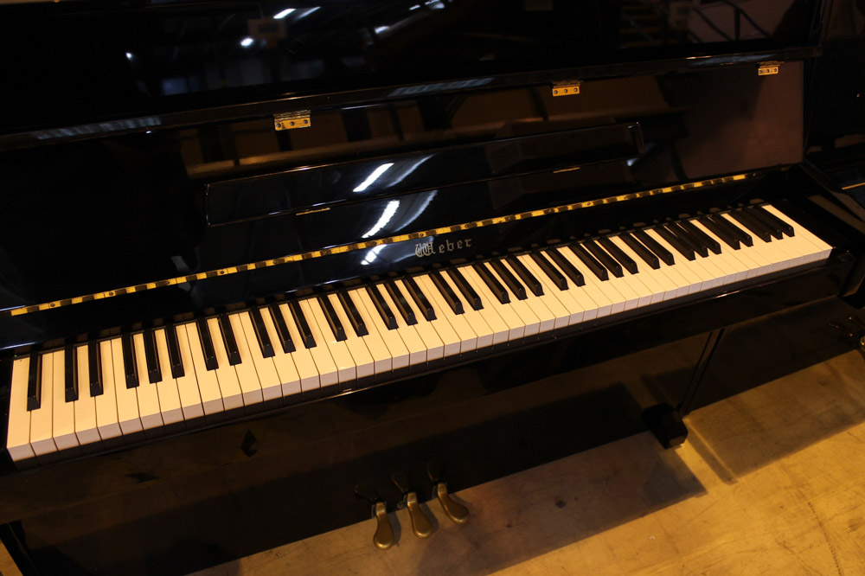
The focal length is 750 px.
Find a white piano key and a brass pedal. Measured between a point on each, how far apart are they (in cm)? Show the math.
White piano key: at (19, 413), depth ≈ 90.6 cm
Brass pedal: at (445, 496), depth ≈ 135.2 cm
Offset in the image plane ≈ 56.7 cm
Depth offset = 135.2 - 90.6 = 44.6 cm
Straight-line distance = √(offset in the image plane² + depth offset²) = √(56.7² + 44.6²) = 72.1 cm
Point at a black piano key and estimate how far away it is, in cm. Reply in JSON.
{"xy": [34, 382], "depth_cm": 92.7}
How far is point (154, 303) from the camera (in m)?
1.008
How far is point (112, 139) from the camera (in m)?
0.945
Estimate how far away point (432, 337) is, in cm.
101.7
